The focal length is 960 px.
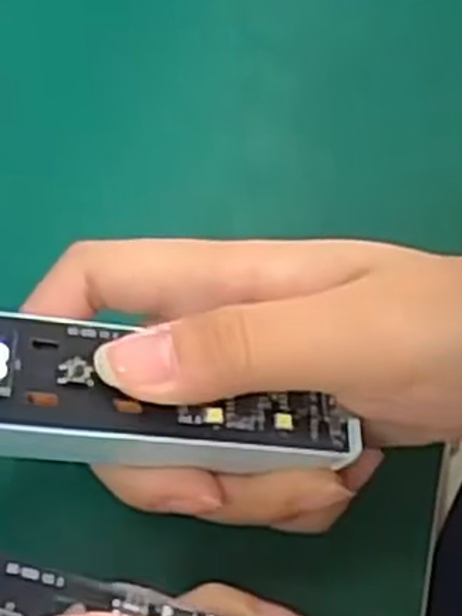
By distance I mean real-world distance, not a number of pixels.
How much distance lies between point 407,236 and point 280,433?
412 mm

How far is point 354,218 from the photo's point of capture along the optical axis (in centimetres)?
59.7

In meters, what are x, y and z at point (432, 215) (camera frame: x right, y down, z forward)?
(0.125, -0.058, 0.601)

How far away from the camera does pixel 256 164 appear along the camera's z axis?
0.564 meters

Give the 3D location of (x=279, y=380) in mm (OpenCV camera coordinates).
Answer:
(10, 15, 204)

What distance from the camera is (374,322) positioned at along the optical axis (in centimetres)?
20.4

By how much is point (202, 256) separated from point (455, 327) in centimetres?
6.1

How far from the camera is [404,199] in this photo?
0.592m

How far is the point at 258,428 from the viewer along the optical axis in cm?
21.8

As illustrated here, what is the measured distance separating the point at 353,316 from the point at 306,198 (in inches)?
15.15

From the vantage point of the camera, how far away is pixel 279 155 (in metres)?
0.560

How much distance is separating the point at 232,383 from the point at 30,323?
46mm

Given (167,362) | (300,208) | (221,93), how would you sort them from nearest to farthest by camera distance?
(167,362), (221,93), (300,208)

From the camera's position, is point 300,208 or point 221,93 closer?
point 221,93

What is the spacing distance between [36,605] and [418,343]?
92mm

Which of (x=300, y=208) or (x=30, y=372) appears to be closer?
(x=30, y=372)

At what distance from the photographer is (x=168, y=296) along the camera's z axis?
9.02 inches

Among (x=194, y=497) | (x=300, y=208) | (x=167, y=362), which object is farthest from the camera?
(x=300, y=208)

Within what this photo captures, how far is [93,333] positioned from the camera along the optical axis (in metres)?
0.213

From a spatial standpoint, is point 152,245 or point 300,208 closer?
point 152,245

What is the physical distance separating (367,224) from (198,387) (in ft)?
1.357

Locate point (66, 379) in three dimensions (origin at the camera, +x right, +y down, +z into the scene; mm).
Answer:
(-35, 15, 207)

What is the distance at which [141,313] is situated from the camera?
236 mm
